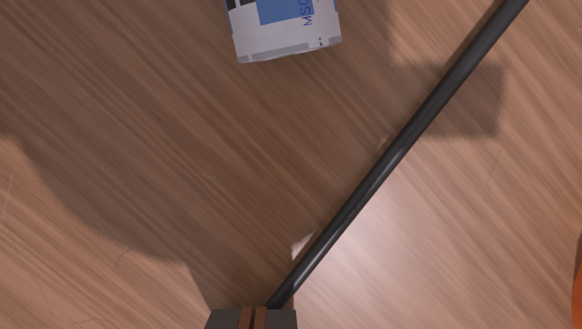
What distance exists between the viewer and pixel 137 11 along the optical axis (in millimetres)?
77

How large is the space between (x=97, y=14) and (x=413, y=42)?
0.202 ft

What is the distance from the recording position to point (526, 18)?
7.6cm

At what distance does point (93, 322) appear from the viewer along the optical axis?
99 mm

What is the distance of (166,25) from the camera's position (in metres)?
0.08

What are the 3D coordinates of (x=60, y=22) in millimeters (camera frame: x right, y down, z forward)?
(-45, -28, 78)

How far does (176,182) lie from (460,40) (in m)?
0.07

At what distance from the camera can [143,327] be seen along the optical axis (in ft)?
0.32

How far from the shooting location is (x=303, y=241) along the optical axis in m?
0.09

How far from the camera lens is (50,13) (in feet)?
0.26

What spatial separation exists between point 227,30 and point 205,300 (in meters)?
0.06

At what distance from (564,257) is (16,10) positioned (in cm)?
12.6

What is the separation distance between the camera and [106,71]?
8.1cm

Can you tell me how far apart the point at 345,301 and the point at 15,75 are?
8.7 cm

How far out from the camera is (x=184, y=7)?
0.08 metres

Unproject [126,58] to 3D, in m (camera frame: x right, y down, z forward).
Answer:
(-0.033, -0.021, 0.080)

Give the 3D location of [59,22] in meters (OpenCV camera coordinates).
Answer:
(-0.045, -0.028, 0.078)
